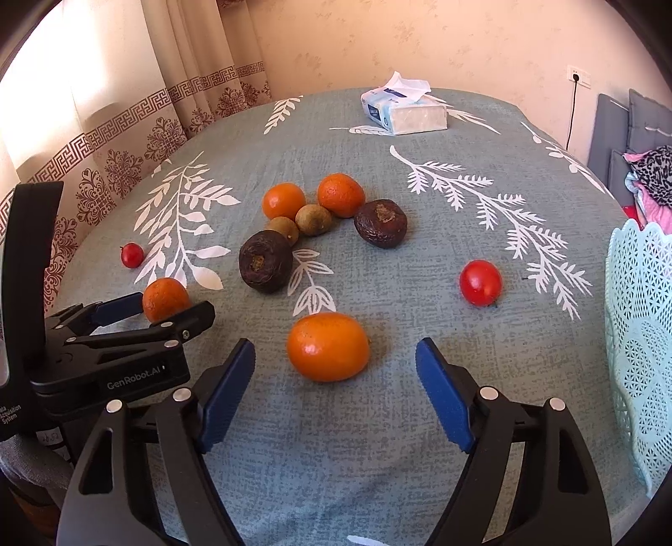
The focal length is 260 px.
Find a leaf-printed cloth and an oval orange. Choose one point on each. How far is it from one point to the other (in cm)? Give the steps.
Leaf-printed cloth: at (320, 465), depth: about 9.8 cm
Oval orange: at (285, 198), depth: about 20.0 cm
Offset in the image plane: about 15.6 cm
Depth offset = 20.0 - 9.8 = 10.2 cm
Total distance = sqrt(offset in the image plane^2 + depth offset^2) = sqrt(15.6^2 + 10.2^2) = 18.6 cm
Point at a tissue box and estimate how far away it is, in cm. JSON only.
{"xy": [388, 107], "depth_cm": 28.5}
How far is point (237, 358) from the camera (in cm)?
9.0
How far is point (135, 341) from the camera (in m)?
0.094
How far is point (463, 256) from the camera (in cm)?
16.8
